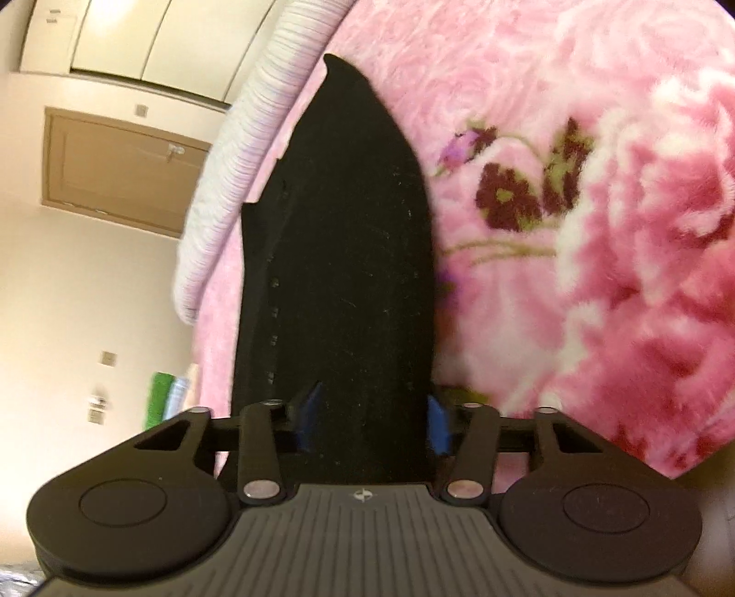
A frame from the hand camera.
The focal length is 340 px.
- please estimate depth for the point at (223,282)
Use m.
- I'd say 0.884 meters.
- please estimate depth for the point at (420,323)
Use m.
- I'd say 0.160 meters.
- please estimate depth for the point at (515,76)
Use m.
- I'd say 0.143 meters.
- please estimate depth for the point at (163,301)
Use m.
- I'd say 1.966 meters.
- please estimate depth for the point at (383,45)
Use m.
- I'd say 0.336 meters.
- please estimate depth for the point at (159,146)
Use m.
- I'd say 1.713 meters.
